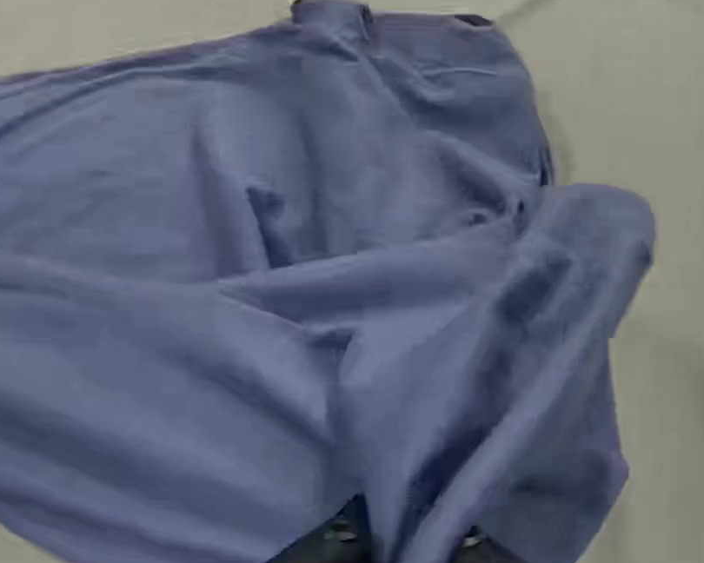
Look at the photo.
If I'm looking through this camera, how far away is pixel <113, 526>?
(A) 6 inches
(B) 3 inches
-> A
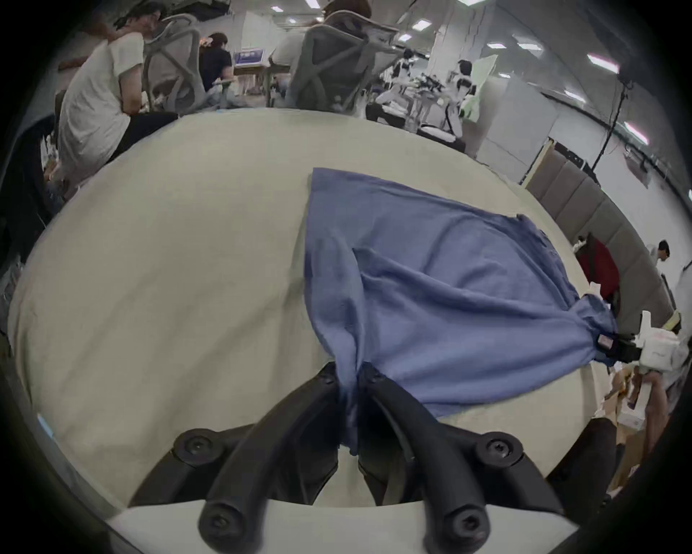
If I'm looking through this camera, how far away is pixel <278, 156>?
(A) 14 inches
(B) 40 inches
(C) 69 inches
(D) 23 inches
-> A
